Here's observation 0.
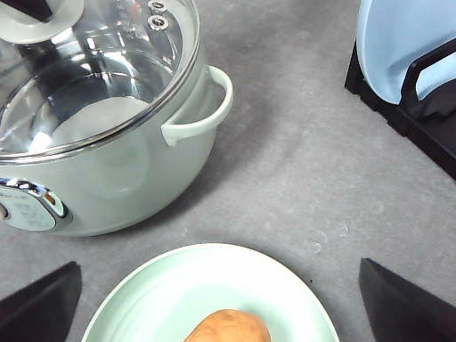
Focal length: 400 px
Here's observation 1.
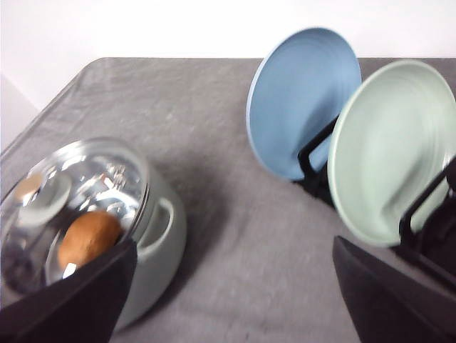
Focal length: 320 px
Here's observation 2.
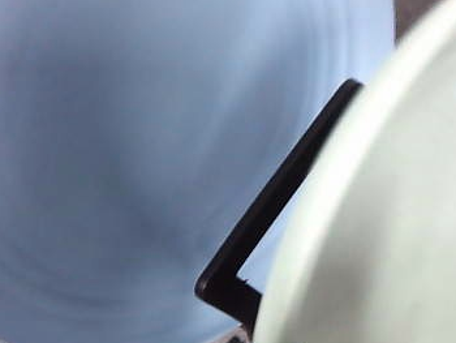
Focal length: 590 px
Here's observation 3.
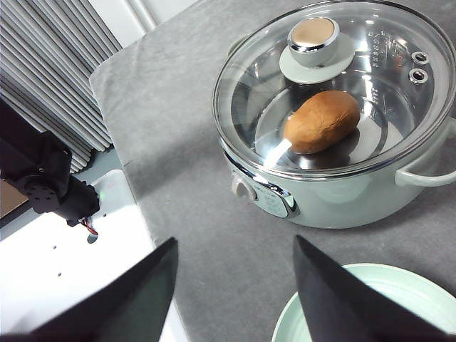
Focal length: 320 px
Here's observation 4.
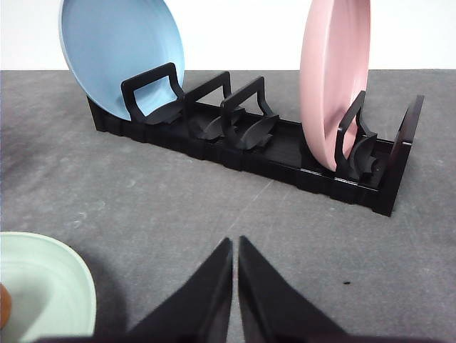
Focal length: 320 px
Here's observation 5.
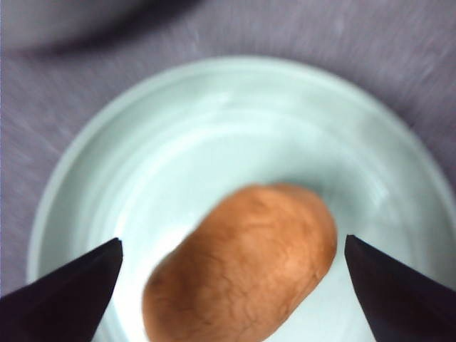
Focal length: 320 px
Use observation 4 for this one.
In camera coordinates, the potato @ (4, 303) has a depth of 20.8 centimeters.
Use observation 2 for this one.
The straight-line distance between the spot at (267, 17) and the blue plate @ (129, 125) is 7.1 centimeters.
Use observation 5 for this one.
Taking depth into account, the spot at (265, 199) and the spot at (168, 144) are 7.4 centimeters apart.
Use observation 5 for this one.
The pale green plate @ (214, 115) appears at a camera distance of 16.8 centimeters.
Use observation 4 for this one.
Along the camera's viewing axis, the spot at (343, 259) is 26.4 centimeters out.
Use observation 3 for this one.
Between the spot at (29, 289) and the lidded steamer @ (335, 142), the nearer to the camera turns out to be the lidded steamer @ (335, 142).
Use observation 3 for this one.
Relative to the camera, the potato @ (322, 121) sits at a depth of 35.4 centimeters.
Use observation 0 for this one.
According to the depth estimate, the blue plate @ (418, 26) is 41.0 centimeters from the camera.
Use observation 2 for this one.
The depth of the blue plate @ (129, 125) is 22.4 centimeters.
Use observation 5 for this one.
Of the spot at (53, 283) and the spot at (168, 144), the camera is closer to the spot at (53, 283).
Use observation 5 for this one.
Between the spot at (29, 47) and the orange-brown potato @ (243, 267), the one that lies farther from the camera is the spot at (29, 47).
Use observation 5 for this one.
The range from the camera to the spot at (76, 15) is 15.1 centimeters.
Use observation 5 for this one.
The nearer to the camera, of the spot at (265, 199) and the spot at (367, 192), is the spot at (265, 199).
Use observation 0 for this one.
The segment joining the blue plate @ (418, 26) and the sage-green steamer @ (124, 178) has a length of 32.4 centimeters.
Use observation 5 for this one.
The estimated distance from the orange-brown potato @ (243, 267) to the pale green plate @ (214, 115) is 8.4 centimeters.
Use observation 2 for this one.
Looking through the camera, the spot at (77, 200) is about 21.7 centimeters away.
